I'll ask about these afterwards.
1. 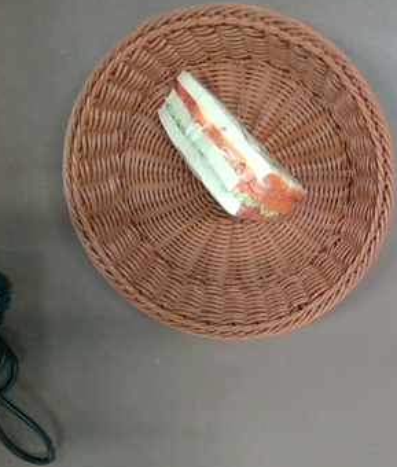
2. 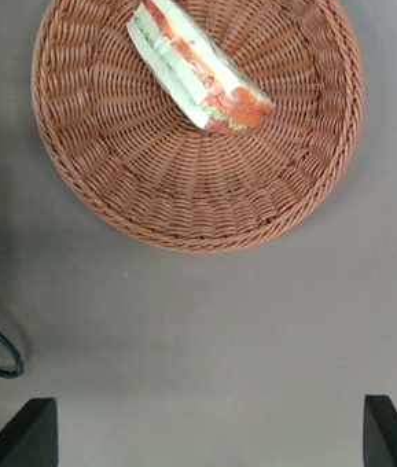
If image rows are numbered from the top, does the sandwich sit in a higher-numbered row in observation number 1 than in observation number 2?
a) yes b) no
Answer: a
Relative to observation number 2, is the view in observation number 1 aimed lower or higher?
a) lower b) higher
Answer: b
